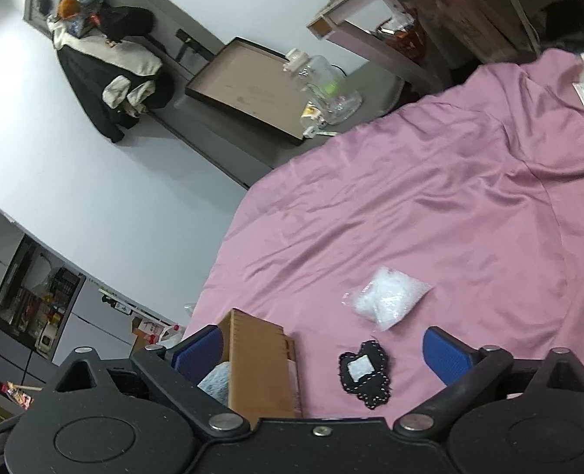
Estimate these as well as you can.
Q: Which of pixel (50, 329) and pixel (382, 319) is the camera farther from? Use a full sentence.
A: Between pixel (382, 319) and pixel (50, 329), the one that lies farther from the camera is pixel (50, 329).
Q: Need to know the nearer one: pixel (441, 60) or pixel (44, 252). Use a full sentence.
A: Looking at pixel (441, 60) and pixel (44, 252), the camera sits closer to pixel (441, 60).
Q: How far does the camera sit from pixel (413, 128), in centimeters? Use a full sentence.
A: The distance between the camera and pixel (413, 128) comes out to 44.5 centimeters.
Q: 2.8 centimeters: is pixel (483, 372) farther than that from the camera?
A: yes
